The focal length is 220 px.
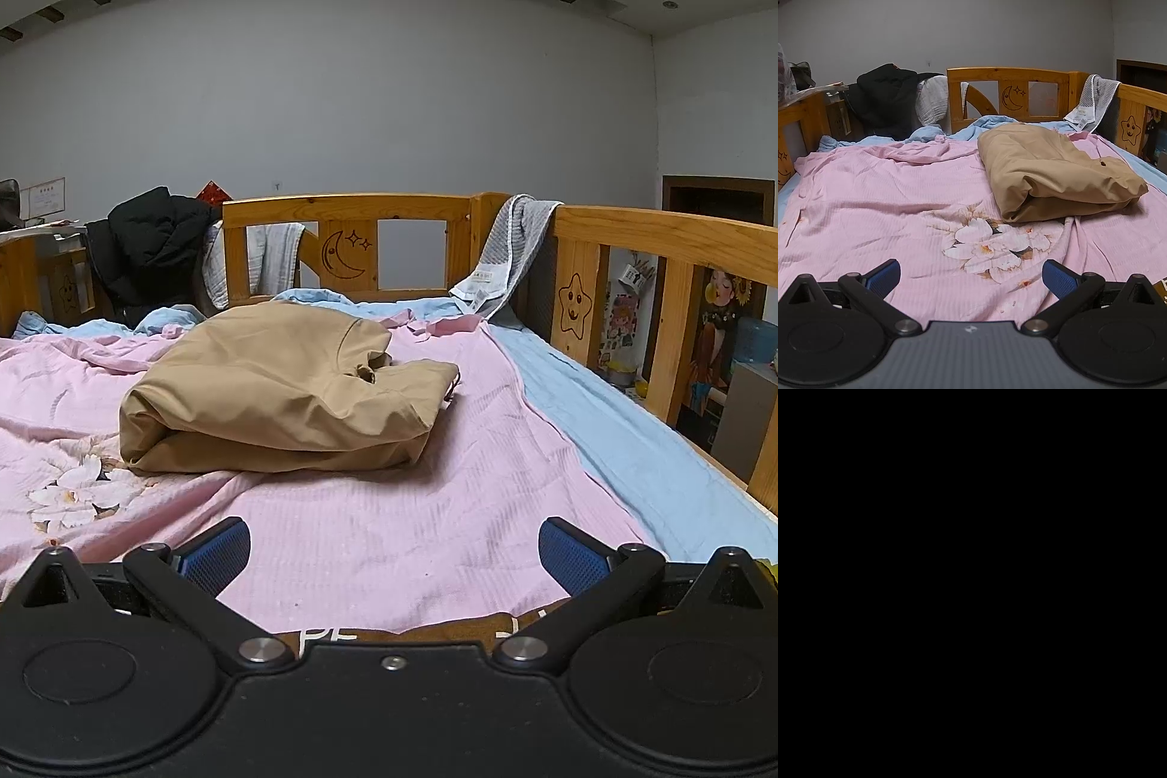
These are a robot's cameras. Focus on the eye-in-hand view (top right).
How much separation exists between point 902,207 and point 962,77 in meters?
0.608

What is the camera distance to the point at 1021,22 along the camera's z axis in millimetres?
1989

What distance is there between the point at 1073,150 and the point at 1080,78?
511mm

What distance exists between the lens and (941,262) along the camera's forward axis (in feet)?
0.850

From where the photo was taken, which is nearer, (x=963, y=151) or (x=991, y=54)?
(x=963, y=151)

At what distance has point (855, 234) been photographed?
0.950 ft

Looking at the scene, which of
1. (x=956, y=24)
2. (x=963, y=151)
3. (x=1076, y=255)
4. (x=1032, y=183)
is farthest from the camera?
(x=956, y=24)

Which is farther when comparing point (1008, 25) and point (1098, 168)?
point (1008, 25)

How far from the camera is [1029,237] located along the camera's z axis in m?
0.300

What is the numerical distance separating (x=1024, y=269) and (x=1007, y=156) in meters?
0.188

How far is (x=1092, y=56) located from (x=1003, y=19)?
132.4cm

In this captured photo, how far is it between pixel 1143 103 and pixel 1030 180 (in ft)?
2.020

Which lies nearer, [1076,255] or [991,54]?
[1076,255]

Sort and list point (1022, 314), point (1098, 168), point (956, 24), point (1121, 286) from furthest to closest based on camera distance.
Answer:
point (956, 24)
point (1098, 168)
point (1022, 314)
point (1121, 286)

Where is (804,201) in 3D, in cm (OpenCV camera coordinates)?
(-36.6, 0.9, 38.5)

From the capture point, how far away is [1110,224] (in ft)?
1.024

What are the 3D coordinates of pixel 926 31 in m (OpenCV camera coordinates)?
(-0.494, -1.768, 1.891)

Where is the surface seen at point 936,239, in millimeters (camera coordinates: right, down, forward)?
(-49, 61, 300)

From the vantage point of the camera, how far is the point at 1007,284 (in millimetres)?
219

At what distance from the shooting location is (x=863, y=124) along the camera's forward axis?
3.344 ft

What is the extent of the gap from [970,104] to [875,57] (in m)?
1.577

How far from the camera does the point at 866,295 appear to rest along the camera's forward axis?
7.2 cm

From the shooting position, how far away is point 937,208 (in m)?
0.364
